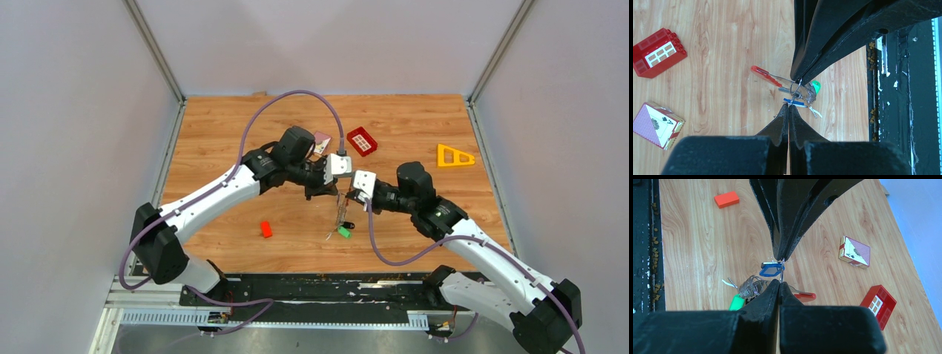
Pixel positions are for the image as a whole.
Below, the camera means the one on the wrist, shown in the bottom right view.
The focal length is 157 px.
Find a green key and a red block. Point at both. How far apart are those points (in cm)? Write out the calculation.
Green key: at (736, 303), depth ≈ 29.4 cm
Red block: at (726, 199), depth ≈ 35.4 cm
Offset across the image ≈ 22.7 cm
Depth offset = 35.4 - 29.4 = 6.0 cm
Distance = √(offset across the image² + depth offset²) = √(22.7² + 6.0²) = 23.5 cm
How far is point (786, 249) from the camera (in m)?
0.137
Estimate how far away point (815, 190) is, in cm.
8.7
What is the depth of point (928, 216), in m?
0.490
